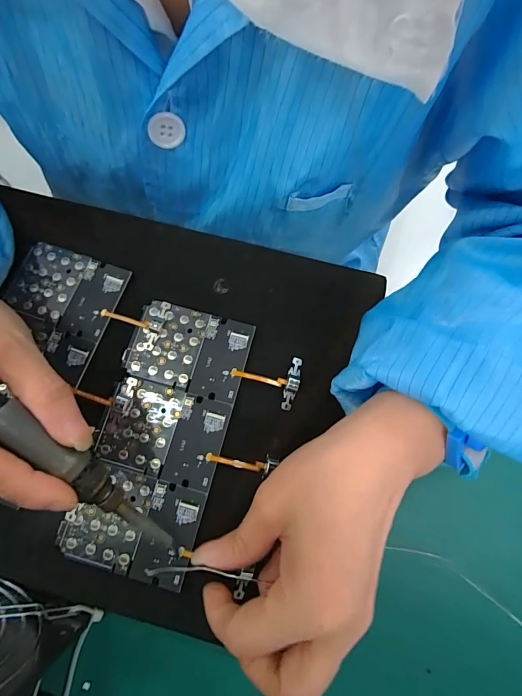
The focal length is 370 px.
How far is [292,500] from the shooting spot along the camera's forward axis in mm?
173

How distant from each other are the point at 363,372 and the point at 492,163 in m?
0.125

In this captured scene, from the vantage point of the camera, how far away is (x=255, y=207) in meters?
0.234

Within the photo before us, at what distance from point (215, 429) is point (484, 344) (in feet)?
0.519

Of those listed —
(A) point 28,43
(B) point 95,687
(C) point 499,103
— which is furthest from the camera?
(B) point 95,687

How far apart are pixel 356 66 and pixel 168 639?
1.022 feet

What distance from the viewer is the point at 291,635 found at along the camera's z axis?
0.487 ft

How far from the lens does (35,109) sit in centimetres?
21.3

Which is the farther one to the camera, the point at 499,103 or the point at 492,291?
the point at 492,291

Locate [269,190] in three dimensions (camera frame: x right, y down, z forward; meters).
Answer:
(0.005, -0.092, 0.219)

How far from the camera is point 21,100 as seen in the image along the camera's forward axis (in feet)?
0.687

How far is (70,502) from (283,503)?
97 millimetres

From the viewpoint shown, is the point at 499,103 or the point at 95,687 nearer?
the point at 499,103

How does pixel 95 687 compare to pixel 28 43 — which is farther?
pixel 95 687

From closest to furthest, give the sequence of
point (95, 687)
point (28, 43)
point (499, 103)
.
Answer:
point (499, 103) → point (28, 43) → point (95, 687)

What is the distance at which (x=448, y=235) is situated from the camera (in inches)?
9.84

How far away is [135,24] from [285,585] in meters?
0.250

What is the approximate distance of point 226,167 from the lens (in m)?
0.221

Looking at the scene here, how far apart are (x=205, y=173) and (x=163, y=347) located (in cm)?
11.4

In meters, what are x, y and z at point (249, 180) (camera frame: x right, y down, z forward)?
(-0.007, -0.099, 0.219)

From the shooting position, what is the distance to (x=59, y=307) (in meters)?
0.260

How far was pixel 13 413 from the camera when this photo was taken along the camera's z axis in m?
0.162

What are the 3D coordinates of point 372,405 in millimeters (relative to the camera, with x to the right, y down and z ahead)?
(56, 29, 188)
